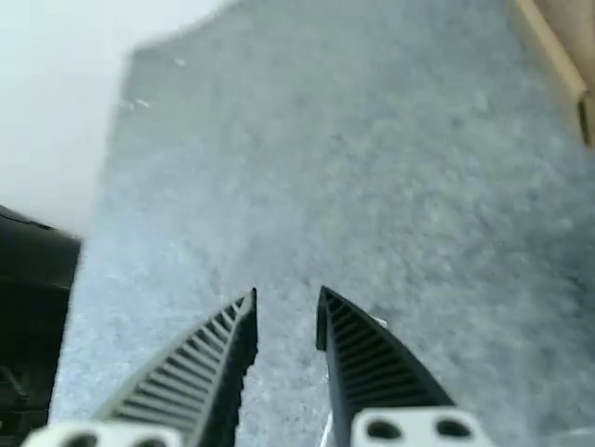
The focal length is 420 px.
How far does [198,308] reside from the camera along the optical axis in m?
0.354

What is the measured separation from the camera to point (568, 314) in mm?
194

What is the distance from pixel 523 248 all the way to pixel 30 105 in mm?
752

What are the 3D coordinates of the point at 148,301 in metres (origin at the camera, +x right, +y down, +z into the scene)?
(-0.140, 0.068, 0.399)

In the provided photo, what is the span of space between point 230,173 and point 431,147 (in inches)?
7.10

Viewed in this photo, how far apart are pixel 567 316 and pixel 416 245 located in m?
0.081

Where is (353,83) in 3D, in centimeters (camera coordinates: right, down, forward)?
(4.3, -10.7, 30.8)

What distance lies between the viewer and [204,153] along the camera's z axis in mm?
400

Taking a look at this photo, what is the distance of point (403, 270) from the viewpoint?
245 millimetres

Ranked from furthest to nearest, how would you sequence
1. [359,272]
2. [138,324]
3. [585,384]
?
1. [138,324]
2. [359,272]
3. [585,384]

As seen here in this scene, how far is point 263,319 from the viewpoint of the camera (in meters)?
0.306

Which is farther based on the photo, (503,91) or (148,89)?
(148,89)

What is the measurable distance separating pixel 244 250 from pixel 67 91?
1.719 ft

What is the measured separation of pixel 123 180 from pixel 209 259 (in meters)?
0.176

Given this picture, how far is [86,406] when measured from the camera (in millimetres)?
407

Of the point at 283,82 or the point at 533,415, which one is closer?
the point at 533,415

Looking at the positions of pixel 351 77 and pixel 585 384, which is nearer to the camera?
pixel 585 384

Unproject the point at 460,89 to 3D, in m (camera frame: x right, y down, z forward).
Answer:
(0.101, -0.085, 0.257)

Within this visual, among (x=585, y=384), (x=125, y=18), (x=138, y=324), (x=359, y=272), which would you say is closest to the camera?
(x=585, y=384)

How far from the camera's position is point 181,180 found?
0.411m

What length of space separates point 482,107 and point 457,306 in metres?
0.116

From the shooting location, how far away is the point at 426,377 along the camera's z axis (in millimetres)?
88

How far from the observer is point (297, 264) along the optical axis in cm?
29.7
